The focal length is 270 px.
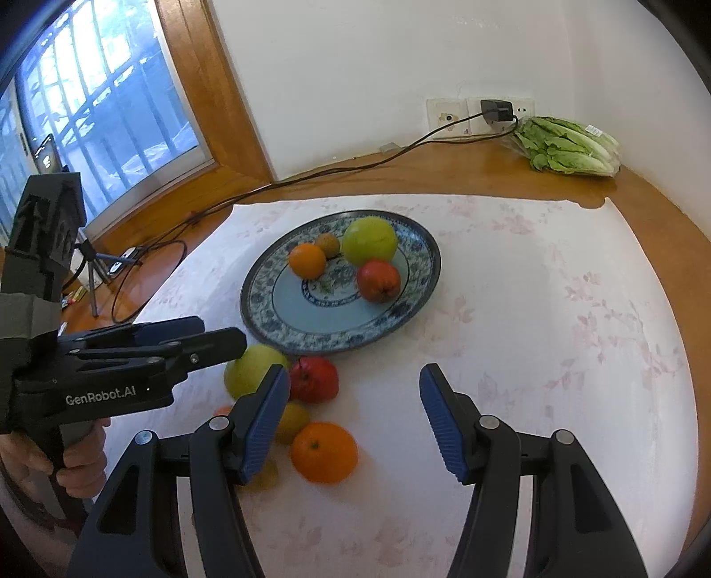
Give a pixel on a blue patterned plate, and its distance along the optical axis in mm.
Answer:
(285, 325), 211 mm

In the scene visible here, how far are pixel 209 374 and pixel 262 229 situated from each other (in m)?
0.220

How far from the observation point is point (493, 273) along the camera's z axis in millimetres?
207

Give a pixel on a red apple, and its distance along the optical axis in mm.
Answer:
[378,280], 190 mm

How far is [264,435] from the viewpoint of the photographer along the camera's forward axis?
0.081 m

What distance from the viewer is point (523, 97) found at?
0.392 metres

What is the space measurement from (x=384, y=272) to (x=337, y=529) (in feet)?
0.549

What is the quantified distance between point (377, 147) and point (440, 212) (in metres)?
0.287

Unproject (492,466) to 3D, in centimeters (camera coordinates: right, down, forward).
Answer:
(3.5, 4.4, 5.5)

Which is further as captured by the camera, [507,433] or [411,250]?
[411,250]

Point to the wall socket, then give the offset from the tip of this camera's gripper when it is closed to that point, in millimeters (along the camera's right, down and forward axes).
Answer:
(475, 126), offset (241, -387, 318)

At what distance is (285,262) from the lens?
10.58 inches

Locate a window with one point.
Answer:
[89,111]

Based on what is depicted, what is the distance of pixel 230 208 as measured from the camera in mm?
468

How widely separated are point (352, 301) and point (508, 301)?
0.122m

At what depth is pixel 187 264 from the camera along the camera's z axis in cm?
33.9

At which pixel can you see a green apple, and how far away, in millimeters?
(369,241), 211 millimeters

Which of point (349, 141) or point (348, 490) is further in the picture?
point (349, 141)

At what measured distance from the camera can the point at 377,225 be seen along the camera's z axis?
0.700ft

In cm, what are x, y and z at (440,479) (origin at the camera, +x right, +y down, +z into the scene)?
(4.4, 9.7, 11.8)

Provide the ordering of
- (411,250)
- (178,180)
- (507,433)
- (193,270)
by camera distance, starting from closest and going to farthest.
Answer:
1. (507,433)
2. (411,250)
3. (193,270)
4. (178,180)

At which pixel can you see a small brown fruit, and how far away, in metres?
(328, 246), 0.248 metres

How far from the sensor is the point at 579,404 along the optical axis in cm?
11.7
